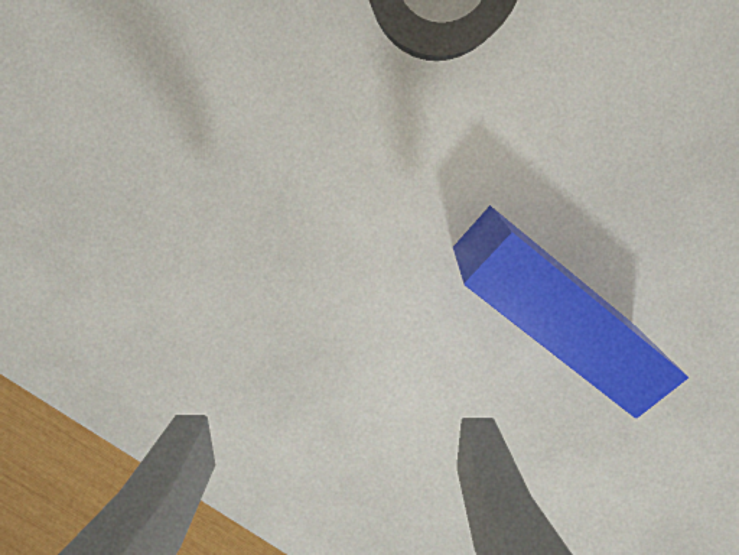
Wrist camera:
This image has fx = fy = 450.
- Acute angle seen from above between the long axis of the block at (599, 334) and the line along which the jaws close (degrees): 37
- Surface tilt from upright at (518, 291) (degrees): 90
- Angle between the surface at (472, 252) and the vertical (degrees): 0
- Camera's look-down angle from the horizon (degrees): 69
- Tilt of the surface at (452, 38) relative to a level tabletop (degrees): 0
